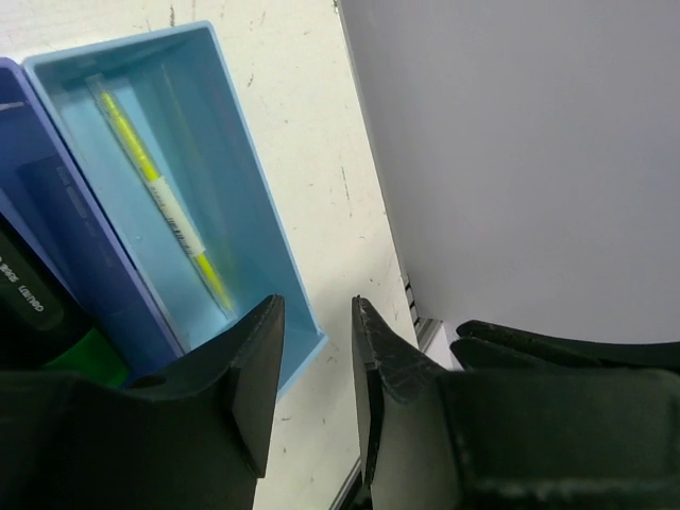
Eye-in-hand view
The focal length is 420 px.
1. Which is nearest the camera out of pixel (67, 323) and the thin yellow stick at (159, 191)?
pixel (67, 323)
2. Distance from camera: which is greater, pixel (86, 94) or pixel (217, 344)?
pixel (86, 94)
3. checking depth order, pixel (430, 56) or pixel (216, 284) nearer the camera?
pixel (216, 284)
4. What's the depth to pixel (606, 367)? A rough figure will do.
about 19 cm
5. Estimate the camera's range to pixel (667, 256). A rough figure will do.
about 38 cm
